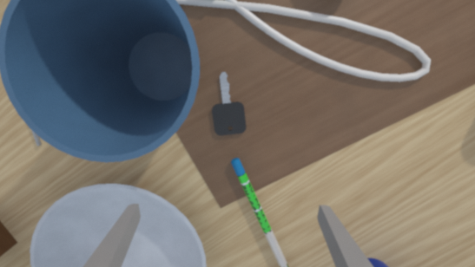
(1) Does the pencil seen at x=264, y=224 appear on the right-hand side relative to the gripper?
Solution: yep
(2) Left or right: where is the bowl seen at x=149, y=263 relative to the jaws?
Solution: left
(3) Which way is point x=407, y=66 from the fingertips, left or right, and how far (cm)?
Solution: 13.8 cm to the right
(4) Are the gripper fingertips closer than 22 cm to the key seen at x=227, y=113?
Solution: yep
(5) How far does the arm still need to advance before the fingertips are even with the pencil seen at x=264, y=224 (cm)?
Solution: approximately 8.7 cm
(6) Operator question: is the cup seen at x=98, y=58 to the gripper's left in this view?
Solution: yep
